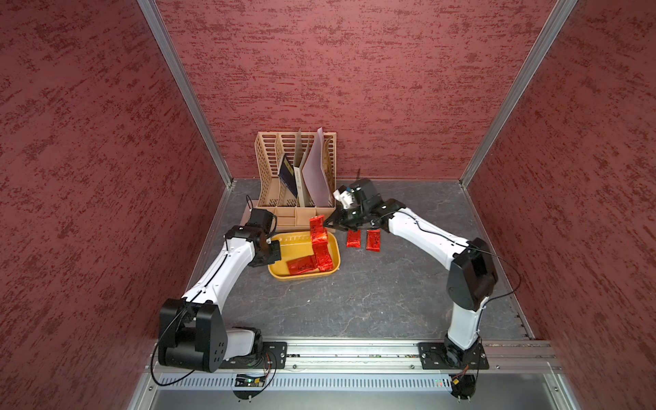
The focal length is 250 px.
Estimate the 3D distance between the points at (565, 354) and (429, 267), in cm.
43.4
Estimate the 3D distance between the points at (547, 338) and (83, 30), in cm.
149.9
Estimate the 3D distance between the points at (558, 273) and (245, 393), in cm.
100.4
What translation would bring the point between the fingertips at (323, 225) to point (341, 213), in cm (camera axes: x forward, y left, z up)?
-7.6, -5.8, 4.4
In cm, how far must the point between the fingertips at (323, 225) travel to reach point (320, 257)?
14.1
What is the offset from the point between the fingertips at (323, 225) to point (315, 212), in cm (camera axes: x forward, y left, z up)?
17.2, 4.2, 3.7
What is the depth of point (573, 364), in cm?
70.5
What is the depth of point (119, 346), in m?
0.645
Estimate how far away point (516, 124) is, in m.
0.930
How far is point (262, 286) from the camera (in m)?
0.898
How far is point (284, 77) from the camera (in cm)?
88.0
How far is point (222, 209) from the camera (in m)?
1.159
